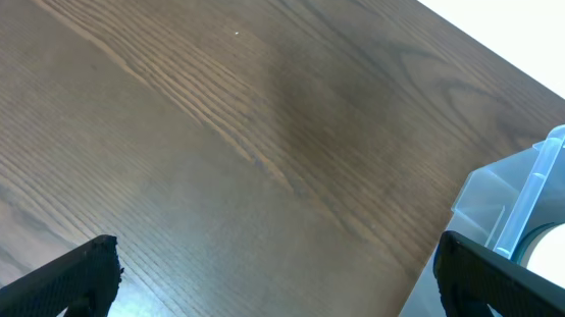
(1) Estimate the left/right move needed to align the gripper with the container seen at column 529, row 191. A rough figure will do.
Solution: 0.23m right.
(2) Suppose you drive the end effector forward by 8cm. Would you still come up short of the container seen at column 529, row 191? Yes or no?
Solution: Yes.
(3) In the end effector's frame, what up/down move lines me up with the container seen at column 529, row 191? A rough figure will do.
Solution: 0.10m down.
